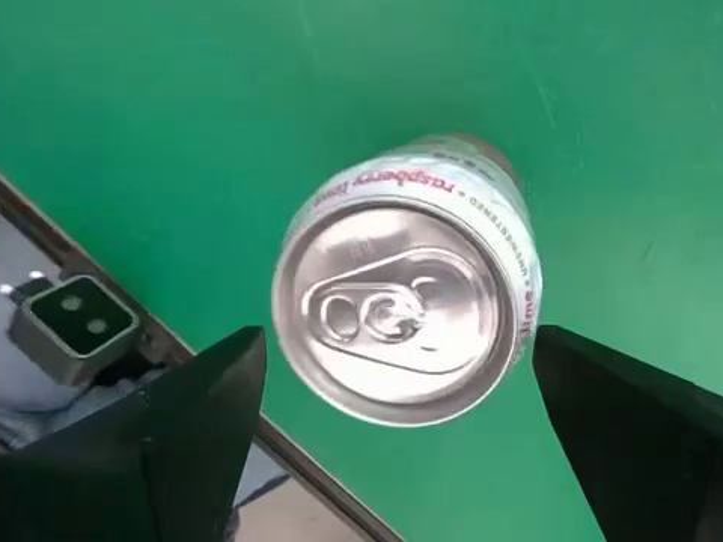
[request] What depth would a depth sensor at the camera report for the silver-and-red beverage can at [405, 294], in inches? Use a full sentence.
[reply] The silver-and-red beverage can at [405, 294] sits 4.2 in from the camera.
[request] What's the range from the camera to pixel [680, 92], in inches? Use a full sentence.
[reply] The depth of pixel [680, 92] is 7.3 in.
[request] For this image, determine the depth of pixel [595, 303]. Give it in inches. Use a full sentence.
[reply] The camera's distance to pixel [595, 303] comes out to 8.7 in.
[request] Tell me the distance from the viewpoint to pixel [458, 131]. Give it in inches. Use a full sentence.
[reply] Pixel [458, 131] has a depth from the camera of 8.3 in.
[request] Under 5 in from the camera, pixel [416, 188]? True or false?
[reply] True
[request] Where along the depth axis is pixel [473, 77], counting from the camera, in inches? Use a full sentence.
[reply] The estimated depth of pixel [473, 77] from the camera is 8.0 in.
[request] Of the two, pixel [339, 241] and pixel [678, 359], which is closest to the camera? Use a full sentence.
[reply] Comparing pixel [339, 241] and pixel [678, 359], the smaller distance from the camera belongs to pixel [339, 241].
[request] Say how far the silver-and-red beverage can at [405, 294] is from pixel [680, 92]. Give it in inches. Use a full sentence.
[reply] Pixel [680, 92] lies at a distance from the silver-and-red beverage can at [405, 294] of about 6.1 in.
